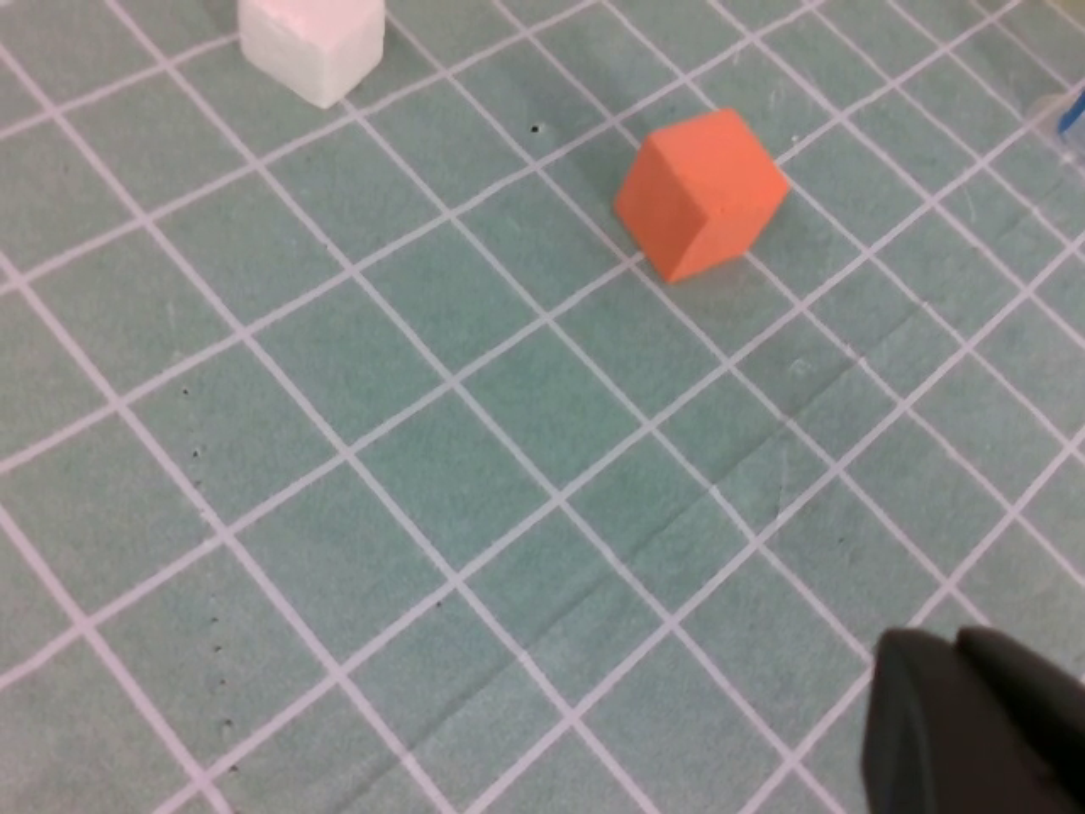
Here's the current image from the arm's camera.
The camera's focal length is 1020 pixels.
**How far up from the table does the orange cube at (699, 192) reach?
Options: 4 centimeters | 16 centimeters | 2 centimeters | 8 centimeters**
4 centimeters

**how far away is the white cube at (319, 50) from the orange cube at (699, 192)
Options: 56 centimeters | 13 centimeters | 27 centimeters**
13 centimeters

